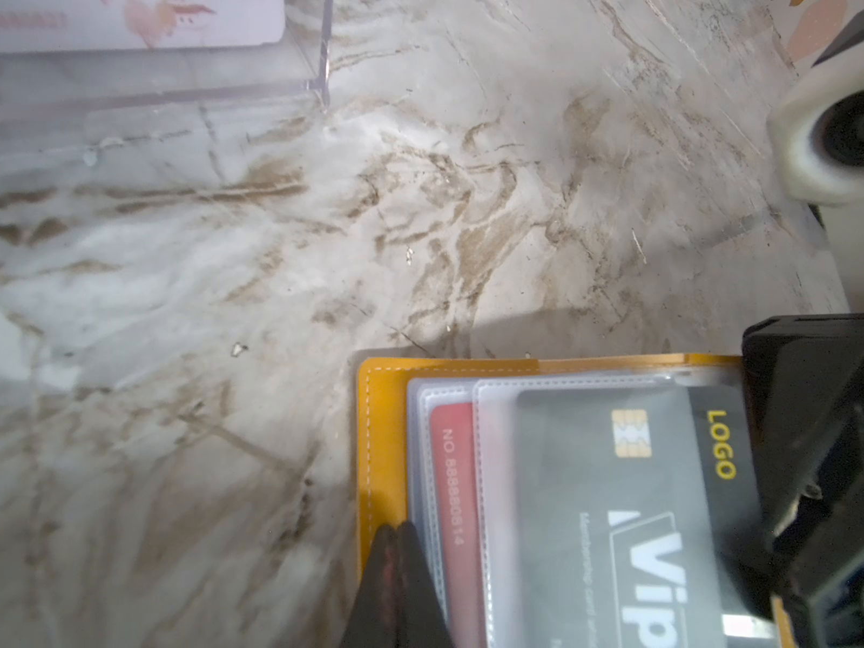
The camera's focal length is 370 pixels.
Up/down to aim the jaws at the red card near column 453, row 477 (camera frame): up
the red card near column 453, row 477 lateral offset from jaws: right by 16 mm
